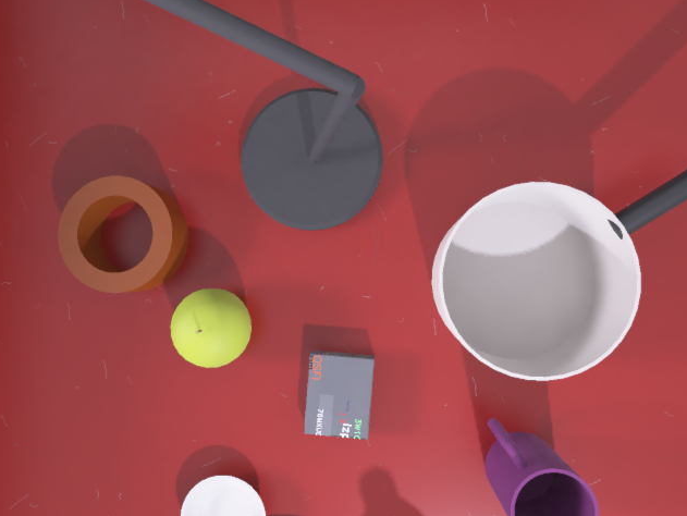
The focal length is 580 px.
Question: Along the viewing direction, how far away is point 546,51?
Answer: 23.6 inches.

Question: Is the camera more than 40 inches away from point 362,425? (Y/N)
Answer: N.

Question: Tell me the distance from the viewpoint to point 342,427.
Answer: 22.6 inches.

Question: What distance is the box near 339,394 from the camera at?
Answer: 22.7 inches.

Question: Estimate the real-world distance between the pot near 544,275 and the box near 339,394.
Answer: 9.4 inches.

Question: Point 342,427 and the mug near 540,490: distance?
Answer: 8.2 inches.

Question: does the camera sit more than 50 inches from point 23,281
(Y/N)
Answer: N.

